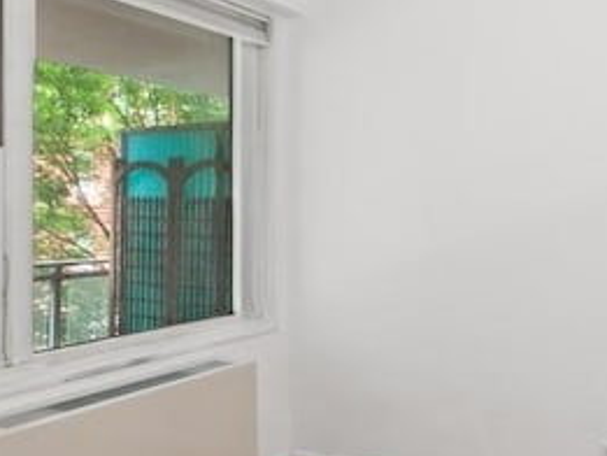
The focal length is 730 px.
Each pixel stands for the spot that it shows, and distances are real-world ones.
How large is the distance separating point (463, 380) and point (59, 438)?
5.39ft

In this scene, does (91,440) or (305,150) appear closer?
(91,440)

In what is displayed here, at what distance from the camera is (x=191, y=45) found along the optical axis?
3.52m

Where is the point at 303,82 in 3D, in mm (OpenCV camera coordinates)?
(17, -745, 3792)

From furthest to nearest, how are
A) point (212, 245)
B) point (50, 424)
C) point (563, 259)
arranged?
1. point (212, 245)
2. point (563, 259)
3. point (50, 424)

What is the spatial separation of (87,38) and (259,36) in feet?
2.91

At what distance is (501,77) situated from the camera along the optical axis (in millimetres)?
3123

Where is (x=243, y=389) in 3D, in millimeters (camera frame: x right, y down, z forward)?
(-228, 678, 3239)

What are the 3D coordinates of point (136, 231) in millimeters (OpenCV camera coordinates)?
(-665, 9, 3293)

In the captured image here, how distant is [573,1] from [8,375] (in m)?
2.55

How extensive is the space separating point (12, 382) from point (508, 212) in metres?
1.96

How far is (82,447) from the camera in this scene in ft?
8.56

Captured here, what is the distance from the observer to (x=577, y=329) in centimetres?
295

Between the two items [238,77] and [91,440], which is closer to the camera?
[91,440]

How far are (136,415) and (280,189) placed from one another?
139cm

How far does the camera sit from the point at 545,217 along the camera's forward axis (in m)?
3.02

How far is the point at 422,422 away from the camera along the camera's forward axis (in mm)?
3418

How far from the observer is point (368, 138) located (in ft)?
11.7

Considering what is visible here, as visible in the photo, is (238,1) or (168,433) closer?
(168,433)

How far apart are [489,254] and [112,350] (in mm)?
1583

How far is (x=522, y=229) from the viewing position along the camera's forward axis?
10.1ft

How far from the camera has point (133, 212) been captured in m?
3.28

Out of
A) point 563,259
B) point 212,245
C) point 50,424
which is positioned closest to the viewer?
point 50,424
